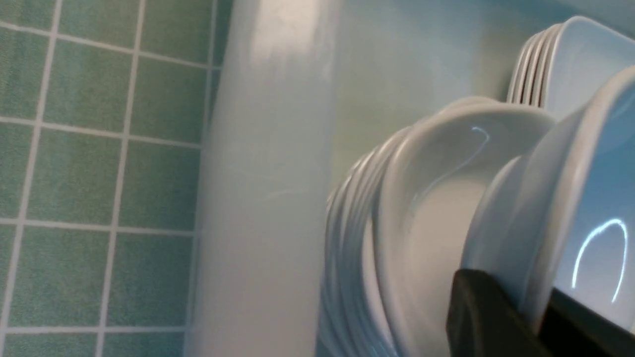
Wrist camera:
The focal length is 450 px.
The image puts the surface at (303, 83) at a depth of 11.5 centimetres.
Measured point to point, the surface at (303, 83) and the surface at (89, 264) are 15.9 centimetres apart.
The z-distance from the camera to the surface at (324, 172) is 11.6 centimetres.
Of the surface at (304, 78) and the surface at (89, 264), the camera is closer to the surface at (304, 78).
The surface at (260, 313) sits 10.4 centimetres from the camera.
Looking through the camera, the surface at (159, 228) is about 23.1 centimetres away.
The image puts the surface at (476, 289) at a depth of 9.0 centimetres.
